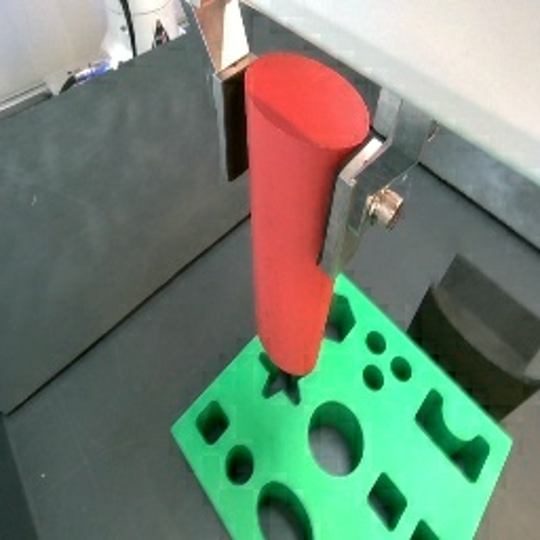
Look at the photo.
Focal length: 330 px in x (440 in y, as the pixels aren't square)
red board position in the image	no red board visible
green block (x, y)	x=220, y=416
